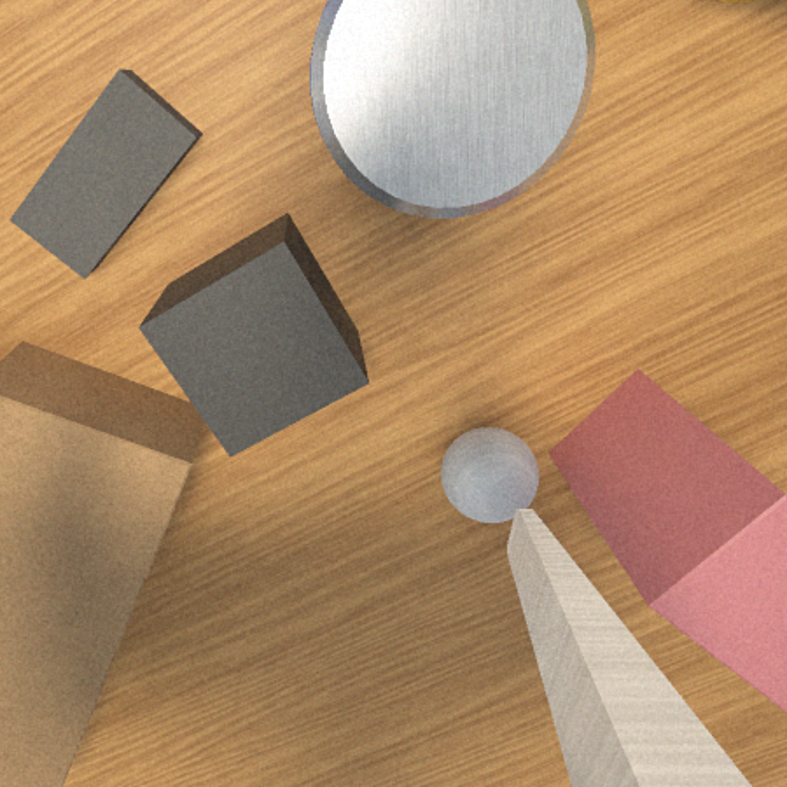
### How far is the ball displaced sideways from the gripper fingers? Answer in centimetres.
8.1 cm to the right.

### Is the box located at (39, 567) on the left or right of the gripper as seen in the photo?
Left.

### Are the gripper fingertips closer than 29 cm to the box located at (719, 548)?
Yes.

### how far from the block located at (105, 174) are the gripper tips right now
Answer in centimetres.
15.2 cm.

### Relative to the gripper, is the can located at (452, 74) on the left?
No.

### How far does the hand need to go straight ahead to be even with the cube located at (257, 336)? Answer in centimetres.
9.7 cm.

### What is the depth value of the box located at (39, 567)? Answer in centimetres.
26.2 cm.

